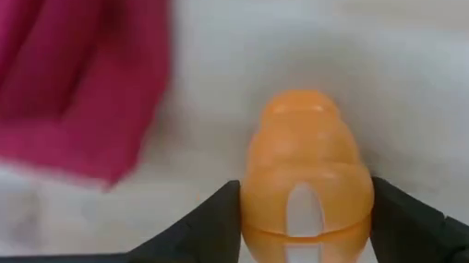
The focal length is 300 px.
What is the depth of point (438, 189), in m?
0.11
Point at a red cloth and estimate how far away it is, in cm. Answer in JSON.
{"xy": [73, 25], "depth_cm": 8.8}
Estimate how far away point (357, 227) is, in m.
0.09
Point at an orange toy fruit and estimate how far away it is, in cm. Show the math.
Pixel: (306, 189)
Opposite edges: (241, 195), (373, 195)
Size in the image = 373 - 241 = 132 px
Actual size ≈ 4.0 cm
Depth = focal length * actual size / size in the image = 300 * 4.0 / 132 = 9.1 cm
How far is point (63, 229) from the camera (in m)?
0.15
